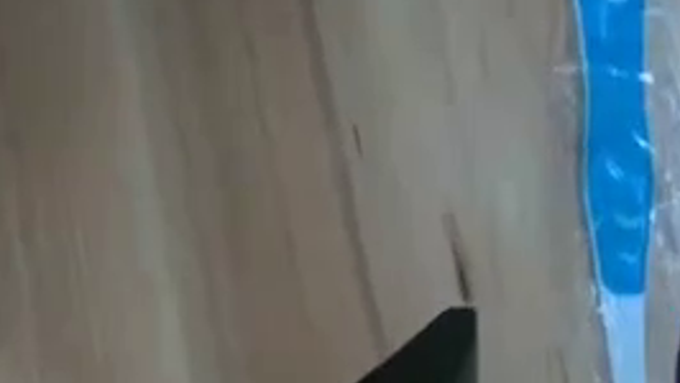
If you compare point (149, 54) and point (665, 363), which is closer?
point (665, 363)

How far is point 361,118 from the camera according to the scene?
15.2 cm

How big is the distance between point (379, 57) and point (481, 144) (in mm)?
25

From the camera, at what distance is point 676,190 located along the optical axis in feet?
0.45

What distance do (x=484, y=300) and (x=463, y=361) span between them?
0.06 metres

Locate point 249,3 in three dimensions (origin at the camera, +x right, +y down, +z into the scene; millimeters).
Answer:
(-16, -35, 160)

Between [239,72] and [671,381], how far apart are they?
95mm

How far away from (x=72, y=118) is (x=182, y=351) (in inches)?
1.87

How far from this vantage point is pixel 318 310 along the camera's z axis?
149 millimetres

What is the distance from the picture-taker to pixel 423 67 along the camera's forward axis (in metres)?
0.15

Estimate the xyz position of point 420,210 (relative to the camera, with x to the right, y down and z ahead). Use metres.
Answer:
(0.015, 0.003, 0.147)

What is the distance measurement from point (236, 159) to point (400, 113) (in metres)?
0.03

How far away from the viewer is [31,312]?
0.16 metres

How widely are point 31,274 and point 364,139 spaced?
0.06m

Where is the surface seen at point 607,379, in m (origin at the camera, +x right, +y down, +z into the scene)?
(0.046, 0.032, 0.136)

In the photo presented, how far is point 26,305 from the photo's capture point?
0.525 ft

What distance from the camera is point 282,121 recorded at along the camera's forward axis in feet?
0.51

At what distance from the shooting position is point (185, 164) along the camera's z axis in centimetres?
15.8

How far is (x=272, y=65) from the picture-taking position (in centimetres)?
15.7
